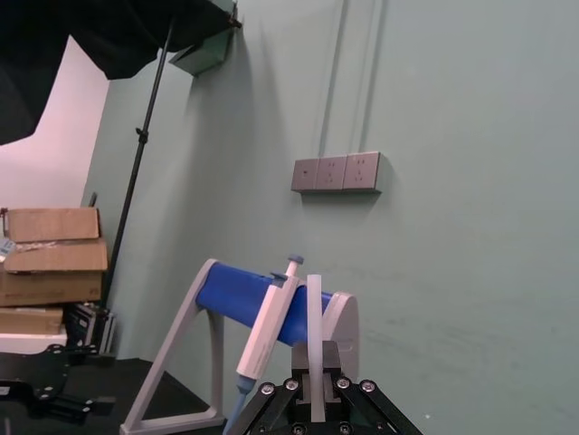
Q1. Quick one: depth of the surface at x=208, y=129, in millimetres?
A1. About 1435 millimetres.

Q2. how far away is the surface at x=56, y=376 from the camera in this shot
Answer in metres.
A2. About 0.385 metres.

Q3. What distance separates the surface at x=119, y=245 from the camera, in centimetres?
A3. About 114.0 centimetres.

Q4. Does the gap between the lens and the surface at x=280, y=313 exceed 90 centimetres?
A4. No.

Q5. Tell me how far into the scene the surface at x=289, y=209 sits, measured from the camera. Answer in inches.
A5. About 40.4 inches.

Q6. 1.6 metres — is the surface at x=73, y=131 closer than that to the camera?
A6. No.

